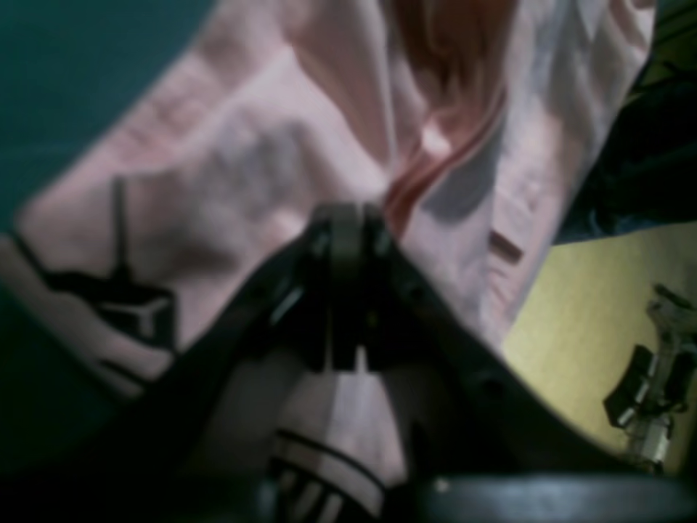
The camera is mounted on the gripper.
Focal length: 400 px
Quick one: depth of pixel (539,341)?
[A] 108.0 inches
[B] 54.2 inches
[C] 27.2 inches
[B] 54.2 inches
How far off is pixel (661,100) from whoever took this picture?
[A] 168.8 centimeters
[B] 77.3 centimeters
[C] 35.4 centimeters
[B] 77.3 centimeters
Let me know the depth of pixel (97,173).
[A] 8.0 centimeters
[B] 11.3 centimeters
[B] 11.3 centimeters
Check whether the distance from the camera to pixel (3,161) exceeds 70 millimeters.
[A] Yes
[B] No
[A] Yes
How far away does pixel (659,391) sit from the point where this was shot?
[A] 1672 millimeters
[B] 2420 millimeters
[A] 1672 millimeters
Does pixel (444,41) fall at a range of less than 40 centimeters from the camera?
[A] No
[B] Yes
[B] Yes
